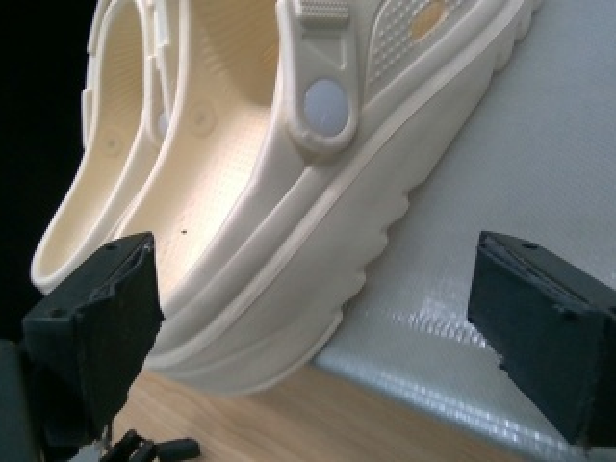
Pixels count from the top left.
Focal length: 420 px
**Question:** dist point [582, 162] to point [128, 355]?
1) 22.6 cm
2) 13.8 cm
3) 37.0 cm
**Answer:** 2

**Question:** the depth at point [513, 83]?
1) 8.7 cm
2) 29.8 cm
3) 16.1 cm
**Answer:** 3

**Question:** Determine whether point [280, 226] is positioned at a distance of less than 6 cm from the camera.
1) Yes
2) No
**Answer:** 2

